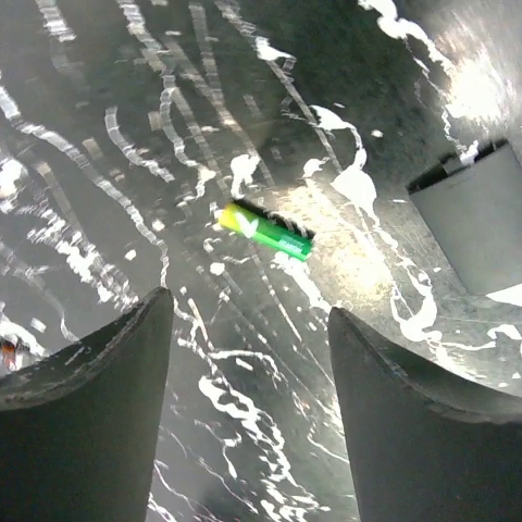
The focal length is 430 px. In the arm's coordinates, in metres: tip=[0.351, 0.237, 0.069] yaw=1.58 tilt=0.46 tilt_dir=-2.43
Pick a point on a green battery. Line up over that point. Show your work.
Green battery: pixel (260, 228)
Spot straight below the gripper: (282, 255)
Offset right in the picture ≈ -0.010 m
Offset up in the picture ≈ 0.011 m
Picture right, in the arm's axes = (cos(yaw), sin(yaw)) = (cos(1.58), sin(1.58)) = (-0.009, 1.000)
Picture up, in the arm's axes = (-sin(yaw), cos(yaw)) = (-1.000, -0.009)
Move = offset right × picture right + offset up × picture up = -0.010 × (-0.009, 1.000) + 0.011 × (-1.000, -0.009) = (-0.011, -0.010) m
Target = tip + move = (0.351, 0.237) + (-0.011, -0.010) = (0.340, 0.227) m
Length of the move = √((-0.011)² + (-0.010)²) = 0.015 m
Lined up before the move (within 0.02 m)? 0.015 < 0.02, so yes
